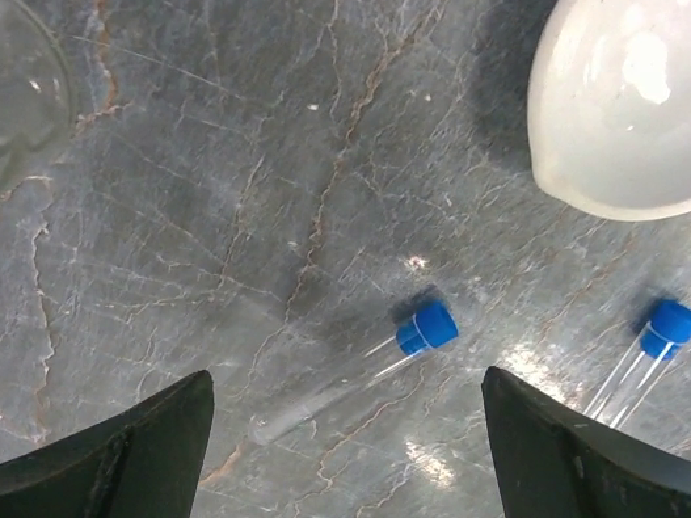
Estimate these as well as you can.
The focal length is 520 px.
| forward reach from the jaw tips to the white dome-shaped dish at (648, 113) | 3 centimeters |
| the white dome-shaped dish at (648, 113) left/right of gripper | right |
